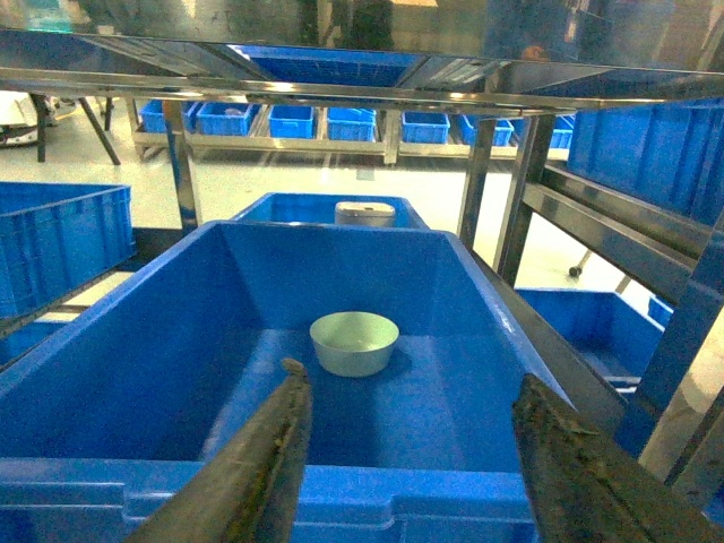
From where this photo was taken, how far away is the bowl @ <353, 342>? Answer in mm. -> 652
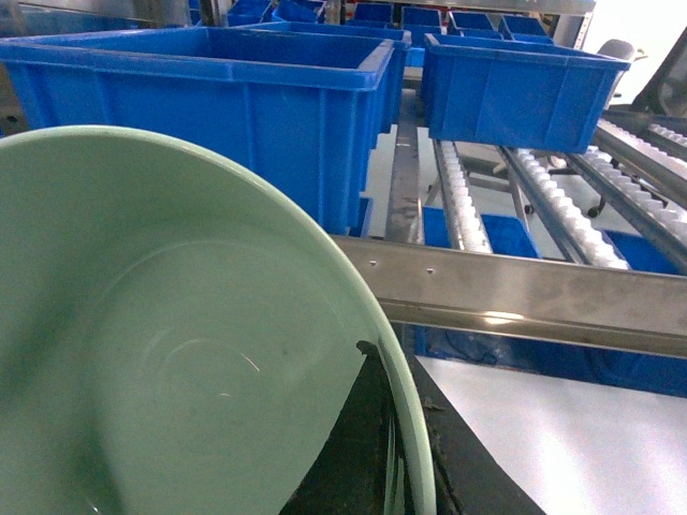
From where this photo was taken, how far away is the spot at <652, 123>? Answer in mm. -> 1188
